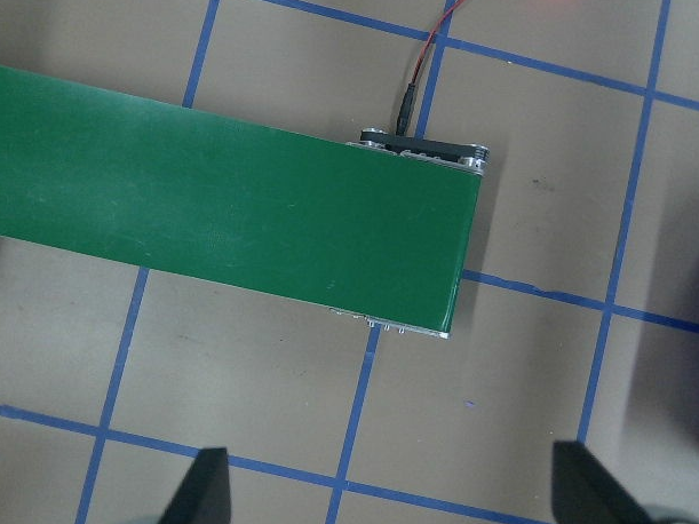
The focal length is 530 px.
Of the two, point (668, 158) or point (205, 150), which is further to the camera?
point (668, 158)

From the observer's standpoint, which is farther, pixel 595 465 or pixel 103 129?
pixel 103 129

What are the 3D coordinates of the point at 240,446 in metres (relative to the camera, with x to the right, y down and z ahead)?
(-0.110, 0.187, 0.536)

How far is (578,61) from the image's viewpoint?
571mm

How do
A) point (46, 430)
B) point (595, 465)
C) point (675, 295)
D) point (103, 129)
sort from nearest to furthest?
point (595, 465)
point (103, 129)
point (46, 430)
point (675, 295)

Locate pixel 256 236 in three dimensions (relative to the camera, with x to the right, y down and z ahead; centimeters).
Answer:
(-8.3, -2.3, 47.1)

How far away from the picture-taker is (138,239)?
46.5 centimetres

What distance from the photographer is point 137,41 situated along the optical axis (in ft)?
1.79

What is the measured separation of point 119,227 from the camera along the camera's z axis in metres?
0.47

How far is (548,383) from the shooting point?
21.94 inches

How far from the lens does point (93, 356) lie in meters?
0.53

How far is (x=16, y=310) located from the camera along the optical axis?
0.53 meters

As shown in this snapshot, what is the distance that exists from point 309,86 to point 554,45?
10.58 inches

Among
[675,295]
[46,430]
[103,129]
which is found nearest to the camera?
[103,129]

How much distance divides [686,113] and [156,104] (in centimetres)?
55.3

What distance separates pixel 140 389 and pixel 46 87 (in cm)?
29.6

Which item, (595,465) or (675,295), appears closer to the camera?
(595,465)

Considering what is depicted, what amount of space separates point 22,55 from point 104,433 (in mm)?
394

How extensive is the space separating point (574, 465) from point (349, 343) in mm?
420

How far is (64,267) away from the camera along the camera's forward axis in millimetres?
532

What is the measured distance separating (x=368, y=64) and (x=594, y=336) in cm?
37.5

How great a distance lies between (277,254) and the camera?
471 millimetres

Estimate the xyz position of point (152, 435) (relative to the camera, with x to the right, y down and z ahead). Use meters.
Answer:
(-0.198, 0.174, 0.532)
